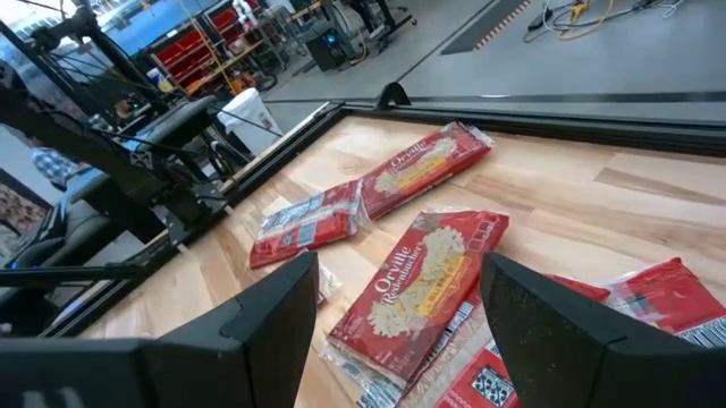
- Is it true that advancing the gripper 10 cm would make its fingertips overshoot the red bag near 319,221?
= nope
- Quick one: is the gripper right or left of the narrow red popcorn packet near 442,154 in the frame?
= left
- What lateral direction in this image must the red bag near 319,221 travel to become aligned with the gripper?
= right
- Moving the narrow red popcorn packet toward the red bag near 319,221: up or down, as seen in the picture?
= down
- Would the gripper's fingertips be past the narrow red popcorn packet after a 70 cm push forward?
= yep
